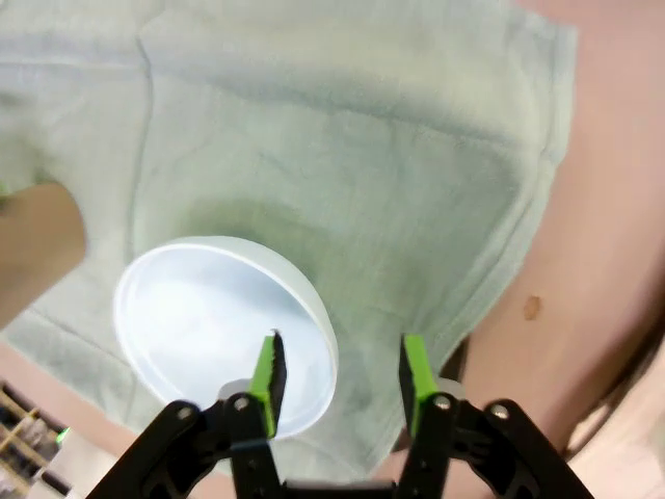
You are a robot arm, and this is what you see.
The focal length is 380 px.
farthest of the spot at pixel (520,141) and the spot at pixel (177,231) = the spot at pixel (177,231)
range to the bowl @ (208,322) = 179 mm
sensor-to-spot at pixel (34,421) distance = 1967 mm
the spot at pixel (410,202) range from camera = 168 mm
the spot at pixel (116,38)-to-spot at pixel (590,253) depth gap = 25 mm
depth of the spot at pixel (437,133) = 146 mm
